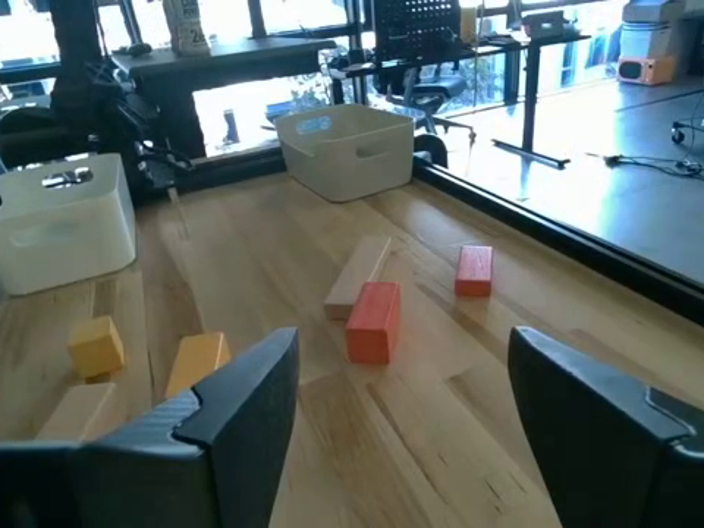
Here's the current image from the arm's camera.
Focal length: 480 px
**In a left-right mirrored copy of this photo, which side shows the red wooden block at pixel [474, 272], right or left?**
left

**To make the centring error on the red wooden block at pixel [474, 272] worse, should the camera be rotated right or left?**
left

